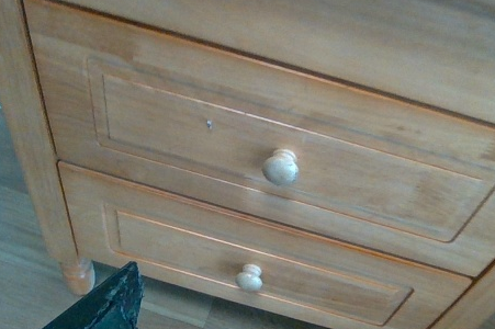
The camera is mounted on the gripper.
Is the gap between the fingertips and the round knob seen at (281, 170) smaller than 30 cm?
=> yes
Am I to the right of the drawer seen at (191, 244), meaning I should slide left?
=> yes
How far ahead of your fingertips is the drawer seen at (191, 244), counting only the way the gripper faces? Tell me briefly.
=> About 25.1 cm.
